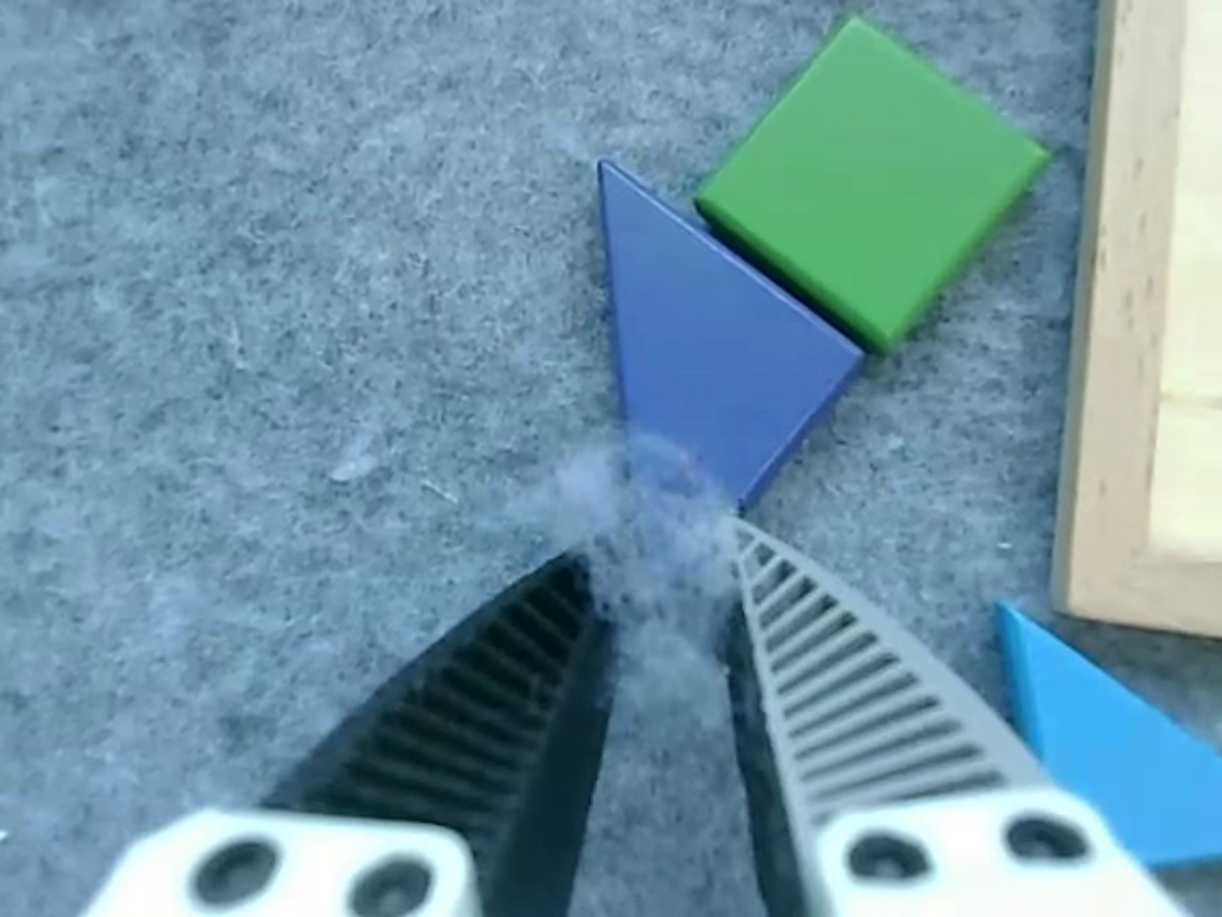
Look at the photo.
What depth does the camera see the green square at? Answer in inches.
5.1
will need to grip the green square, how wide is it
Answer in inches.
1.3
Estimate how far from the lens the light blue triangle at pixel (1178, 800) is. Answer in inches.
4.6
